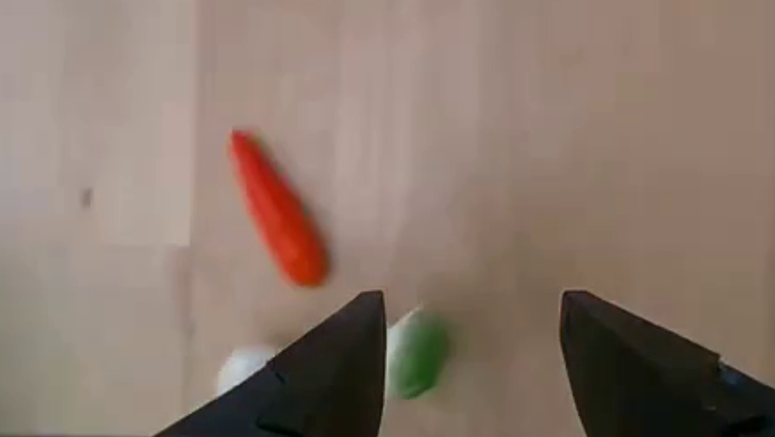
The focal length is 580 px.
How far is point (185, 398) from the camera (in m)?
0.190
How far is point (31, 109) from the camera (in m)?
0.192
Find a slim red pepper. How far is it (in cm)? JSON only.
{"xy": [281, 219], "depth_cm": 17.8}
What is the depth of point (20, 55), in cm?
19.2
